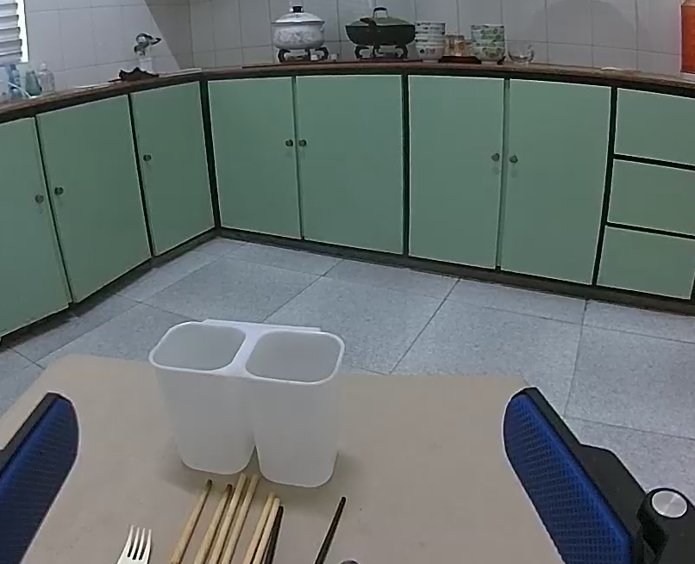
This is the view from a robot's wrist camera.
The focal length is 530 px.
(1) does the camera sit more than 0.3 m from the point at (522, 411)
(Y/N)
Solution: N
(2) The point at (91, 104) further away than the point at (69, 4)? (Y/N)
Solution: N
(3) Would you say the point at (500, 344) or the point at (517, 296) is farther from the camera?
Solution: the point at (517, 296)
(4) Out of the point at (562, 162) and the point at (197, 164), which is closer in?
Solution: the point at (562, 162)
(5) From the point at (69, 4), how far is the point at (522, 411)? (in m)
Solution: 2.63 m
(6) what's the real distance the point at (91, 104) to the point at (197, 164)
(in m)
Solution: 0.67 m
